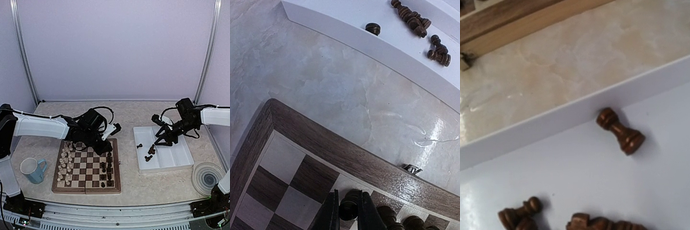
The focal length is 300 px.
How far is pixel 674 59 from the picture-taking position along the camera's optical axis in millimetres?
211

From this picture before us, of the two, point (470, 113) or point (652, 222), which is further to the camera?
point (470, 113)

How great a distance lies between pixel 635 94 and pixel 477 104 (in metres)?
0.12

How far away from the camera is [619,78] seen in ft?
0.70

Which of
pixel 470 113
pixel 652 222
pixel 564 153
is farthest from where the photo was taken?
pixel 470 113

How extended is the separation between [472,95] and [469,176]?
6.5cm

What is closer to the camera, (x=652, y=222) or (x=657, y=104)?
(x=652, y=222)

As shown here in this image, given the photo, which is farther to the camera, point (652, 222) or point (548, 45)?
point (548, 45)

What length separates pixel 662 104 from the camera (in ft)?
0.66

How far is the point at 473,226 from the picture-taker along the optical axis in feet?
0.63

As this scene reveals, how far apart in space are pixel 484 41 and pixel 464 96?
0.151 feet

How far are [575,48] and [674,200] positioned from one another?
132mm

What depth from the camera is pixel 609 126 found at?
0.622 ft

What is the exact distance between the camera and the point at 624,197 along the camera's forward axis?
0.597ft

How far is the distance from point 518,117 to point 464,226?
3.38 inches

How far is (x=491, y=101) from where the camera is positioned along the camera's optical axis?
0.737 ft

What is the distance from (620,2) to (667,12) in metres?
0.04

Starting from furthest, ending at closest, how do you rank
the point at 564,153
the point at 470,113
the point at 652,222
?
the point at 470,113, the point at 564,153, the point at 652,222

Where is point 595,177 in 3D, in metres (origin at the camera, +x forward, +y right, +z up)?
(0.190, 0.013, -0.040)

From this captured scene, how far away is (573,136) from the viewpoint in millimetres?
203

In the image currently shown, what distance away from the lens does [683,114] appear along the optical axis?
0.637 ft

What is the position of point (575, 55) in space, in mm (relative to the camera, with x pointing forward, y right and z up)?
(226, 0, 46)

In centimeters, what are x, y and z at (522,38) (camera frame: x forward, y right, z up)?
(24.0, -4.4, 6.3)
